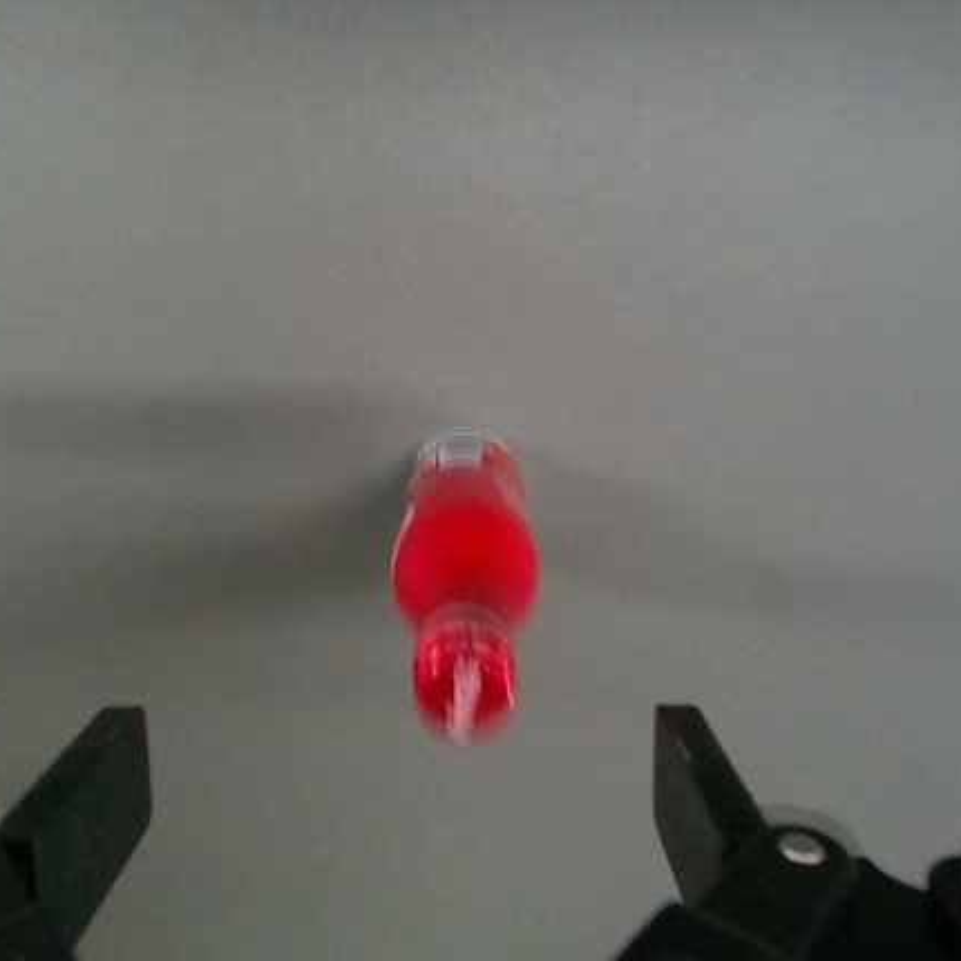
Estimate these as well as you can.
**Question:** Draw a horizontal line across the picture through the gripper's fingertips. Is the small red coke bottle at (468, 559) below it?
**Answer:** No.

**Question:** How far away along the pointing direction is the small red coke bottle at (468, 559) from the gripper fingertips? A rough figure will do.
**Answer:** 10 centimetres.

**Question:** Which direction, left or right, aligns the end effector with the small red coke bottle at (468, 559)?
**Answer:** Right.

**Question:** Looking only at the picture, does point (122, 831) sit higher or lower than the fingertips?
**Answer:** Lower.

